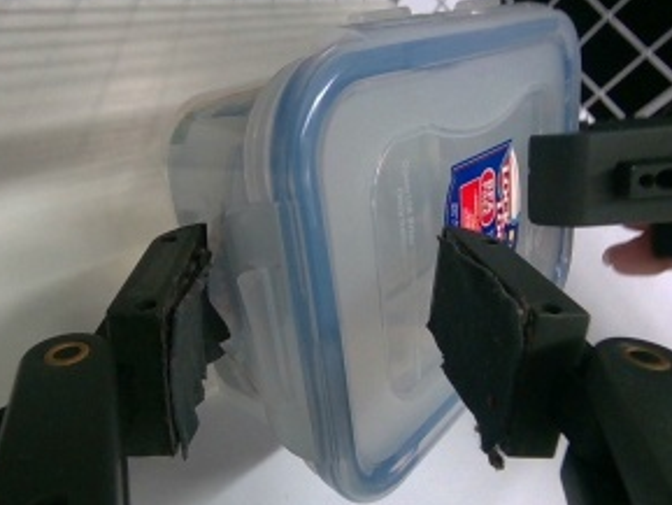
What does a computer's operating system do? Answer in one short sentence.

It manages the computer's hardware and lets other programs run.

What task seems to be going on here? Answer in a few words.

Grasping a food storage container

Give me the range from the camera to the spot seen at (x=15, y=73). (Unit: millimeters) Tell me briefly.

Roughly 153 mm.

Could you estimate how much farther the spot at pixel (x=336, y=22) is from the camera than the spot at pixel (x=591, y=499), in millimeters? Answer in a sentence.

It's 211 mm deeper.

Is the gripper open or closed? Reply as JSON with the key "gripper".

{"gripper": "open"}

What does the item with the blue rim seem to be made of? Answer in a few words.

Clear plastic

